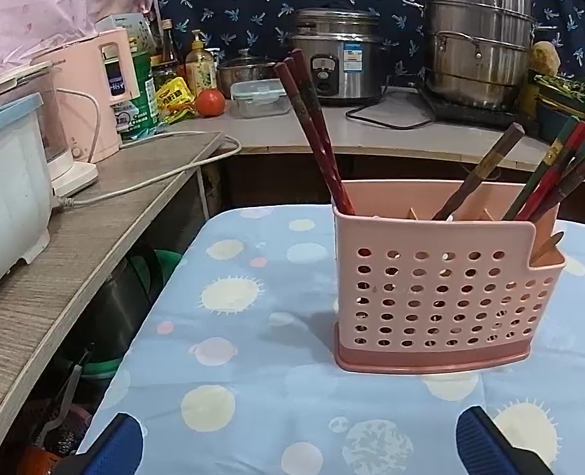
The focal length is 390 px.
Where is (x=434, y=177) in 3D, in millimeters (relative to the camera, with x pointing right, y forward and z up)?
(298, 775, 135)

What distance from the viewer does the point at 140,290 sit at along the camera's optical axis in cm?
64.3

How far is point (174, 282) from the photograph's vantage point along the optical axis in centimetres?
43.4

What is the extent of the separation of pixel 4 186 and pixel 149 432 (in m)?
0.273

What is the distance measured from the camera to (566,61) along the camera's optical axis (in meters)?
0.885

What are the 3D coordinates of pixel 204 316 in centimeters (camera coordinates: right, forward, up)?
(-9.0, 37.8, -7.9)

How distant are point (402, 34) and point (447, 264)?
3.588 ft

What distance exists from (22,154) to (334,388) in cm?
38.0

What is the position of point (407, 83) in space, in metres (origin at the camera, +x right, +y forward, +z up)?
(0.375, 1.178, 0.523)

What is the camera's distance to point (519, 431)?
0.234m

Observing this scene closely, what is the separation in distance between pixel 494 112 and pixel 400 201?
0.709 m

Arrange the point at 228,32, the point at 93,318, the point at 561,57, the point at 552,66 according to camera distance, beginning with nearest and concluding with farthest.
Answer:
the point at 93,318 < the point at 552,66 < the point at 561,57 < the point at 228,32

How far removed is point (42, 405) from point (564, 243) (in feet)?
2.717

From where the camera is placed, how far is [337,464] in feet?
0.770

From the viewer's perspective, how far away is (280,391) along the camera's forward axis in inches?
11.56

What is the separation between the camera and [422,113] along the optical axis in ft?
2.961

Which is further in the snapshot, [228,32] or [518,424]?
[228,32]

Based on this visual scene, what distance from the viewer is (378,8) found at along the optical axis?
1.025m

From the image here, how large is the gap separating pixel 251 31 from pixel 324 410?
1.204 meters

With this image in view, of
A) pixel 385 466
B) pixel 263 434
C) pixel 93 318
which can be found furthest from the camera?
pixel 93 318

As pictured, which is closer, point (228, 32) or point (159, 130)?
point (159, 130)

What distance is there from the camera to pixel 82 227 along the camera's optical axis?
432mm

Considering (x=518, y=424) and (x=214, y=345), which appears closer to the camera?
(x=518, y=424)
